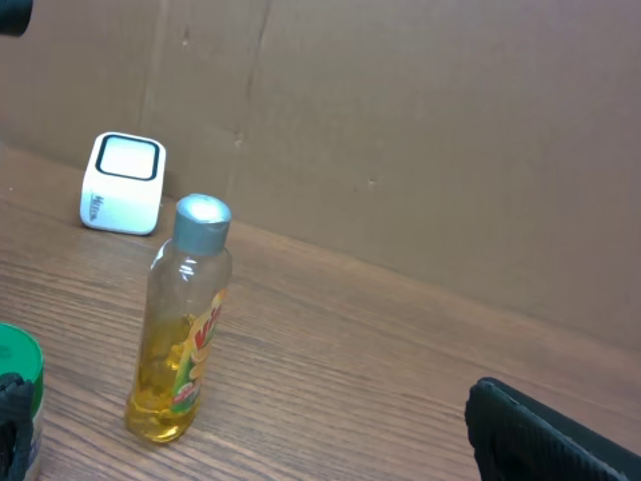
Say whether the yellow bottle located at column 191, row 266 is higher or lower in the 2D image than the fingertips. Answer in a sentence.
The yellow bottle located at column 191, row 266 is higher in the 2D image.
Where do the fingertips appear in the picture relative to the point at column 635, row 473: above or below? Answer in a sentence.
In the picture, the fingertips are above the point at column 635, row 473.
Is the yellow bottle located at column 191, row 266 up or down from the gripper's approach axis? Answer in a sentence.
You'd move down.
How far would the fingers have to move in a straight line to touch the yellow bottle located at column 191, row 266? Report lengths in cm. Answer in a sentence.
The fingertips are 15.2 cm from the yellow bottle.
